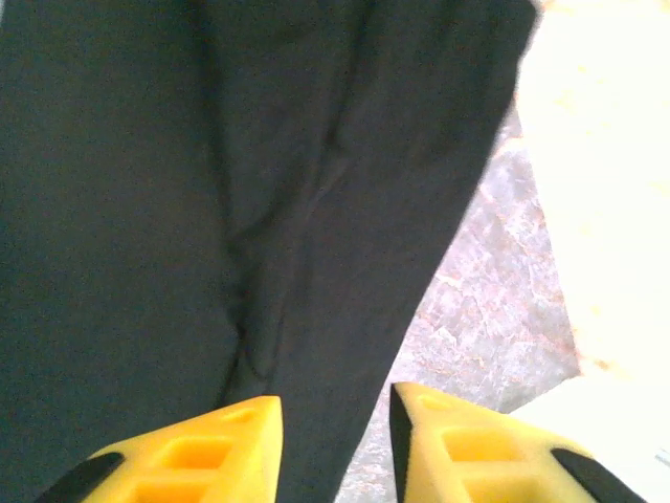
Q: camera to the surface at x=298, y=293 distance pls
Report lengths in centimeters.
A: 24.1 cm
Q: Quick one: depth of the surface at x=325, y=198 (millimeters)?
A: 229 mm
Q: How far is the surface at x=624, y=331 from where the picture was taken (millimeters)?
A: 467 mm
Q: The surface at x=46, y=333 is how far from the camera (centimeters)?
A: 17.1 cm
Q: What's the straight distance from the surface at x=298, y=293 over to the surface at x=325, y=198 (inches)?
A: 2.3 in
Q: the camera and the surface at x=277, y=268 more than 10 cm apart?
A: Yes
